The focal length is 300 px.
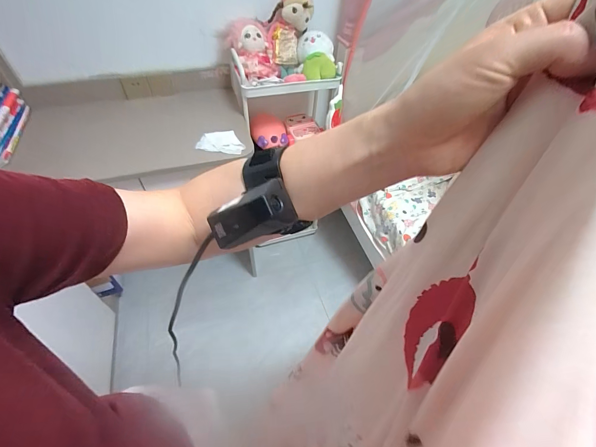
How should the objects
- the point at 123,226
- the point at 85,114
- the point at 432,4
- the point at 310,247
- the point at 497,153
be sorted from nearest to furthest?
the point at 497,153 → the point at 123,226 → the point at 432,4 → the point at 85,114 → the point at 310,247

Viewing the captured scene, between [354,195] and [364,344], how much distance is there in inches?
7.04

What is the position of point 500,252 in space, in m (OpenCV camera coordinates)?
(0.109, 0.016, 0.163)

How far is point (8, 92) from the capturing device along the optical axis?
937mm

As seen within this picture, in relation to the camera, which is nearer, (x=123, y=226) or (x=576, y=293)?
(x=576, y=293)

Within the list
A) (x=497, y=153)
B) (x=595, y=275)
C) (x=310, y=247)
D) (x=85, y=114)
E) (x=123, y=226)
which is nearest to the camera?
(x=595, y=275)

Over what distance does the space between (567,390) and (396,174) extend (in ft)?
0.456

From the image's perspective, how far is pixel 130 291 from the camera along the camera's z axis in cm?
144.4

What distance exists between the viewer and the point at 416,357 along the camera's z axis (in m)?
0.234

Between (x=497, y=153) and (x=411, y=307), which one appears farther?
(x=411, y=307)

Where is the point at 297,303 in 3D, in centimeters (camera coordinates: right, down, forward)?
(-0.3, 40.5, 152.3)

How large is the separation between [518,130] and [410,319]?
5.89 inches

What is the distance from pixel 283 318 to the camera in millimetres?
1471

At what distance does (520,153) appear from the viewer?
0.162 metres

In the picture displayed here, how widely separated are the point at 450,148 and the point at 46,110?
142.4cm

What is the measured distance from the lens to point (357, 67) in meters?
1.157

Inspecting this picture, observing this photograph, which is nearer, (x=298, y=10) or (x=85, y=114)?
(x=298, y=10)

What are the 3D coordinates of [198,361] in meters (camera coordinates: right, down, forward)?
(-0.433, 0.603, 1.321)

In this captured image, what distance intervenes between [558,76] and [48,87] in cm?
141.5

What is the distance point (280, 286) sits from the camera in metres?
1.585

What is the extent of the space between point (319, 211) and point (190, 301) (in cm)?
141.3

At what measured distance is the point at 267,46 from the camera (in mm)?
1030

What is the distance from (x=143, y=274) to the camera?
4.765ft
